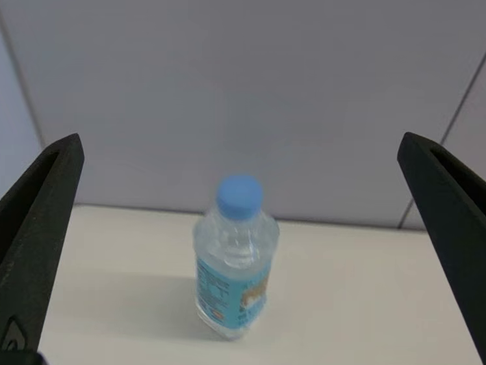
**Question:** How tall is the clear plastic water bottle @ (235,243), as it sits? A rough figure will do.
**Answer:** around 18 cm

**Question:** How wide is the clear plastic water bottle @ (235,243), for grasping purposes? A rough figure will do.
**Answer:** around 6 cm

